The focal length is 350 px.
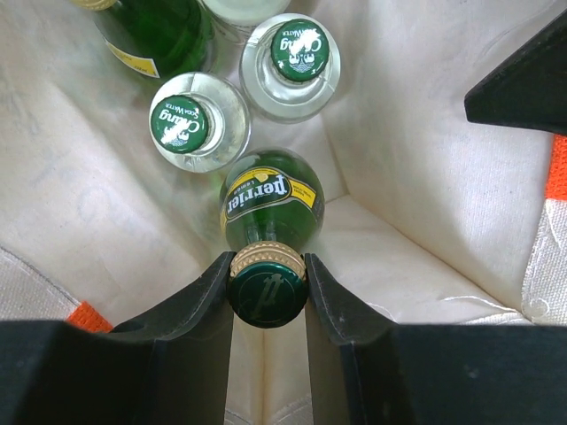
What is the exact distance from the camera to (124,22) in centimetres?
16.9

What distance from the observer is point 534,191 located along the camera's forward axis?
133mm

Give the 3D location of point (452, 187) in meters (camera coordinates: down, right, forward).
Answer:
(-0.014, 0.081, 0.168)

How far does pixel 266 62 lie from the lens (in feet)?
0.592

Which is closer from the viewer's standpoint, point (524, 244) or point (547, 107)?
point (547, 107)

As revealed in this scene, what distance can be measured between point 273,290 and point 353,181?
0.225 metres

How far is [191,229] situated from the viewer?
0.221 meters

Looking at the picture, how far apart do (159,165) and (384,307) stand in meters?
0.172

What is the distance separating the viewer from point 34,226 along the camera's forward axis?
0.127 m

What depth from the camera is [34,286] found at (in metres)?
0.113

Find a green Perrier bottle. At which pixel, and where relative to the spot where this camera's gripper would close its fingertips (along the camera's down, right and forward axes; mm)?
(271, 200), offset (-26, 0, 17)

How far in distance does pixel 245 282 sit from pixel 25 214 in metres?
0.088

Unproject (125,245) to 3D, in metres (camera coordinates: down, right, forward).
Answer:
(0.013, -0.072, 0.156)

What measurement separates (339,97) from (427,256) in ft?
0.499

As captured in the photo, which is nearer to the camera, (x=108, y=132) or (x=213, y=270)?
(x=213, y=270)

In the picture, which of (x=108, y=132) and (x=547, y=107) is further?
(x=108, y=132)

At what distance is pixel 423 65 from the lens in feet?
0.553

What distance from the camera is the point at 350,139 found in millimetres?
293
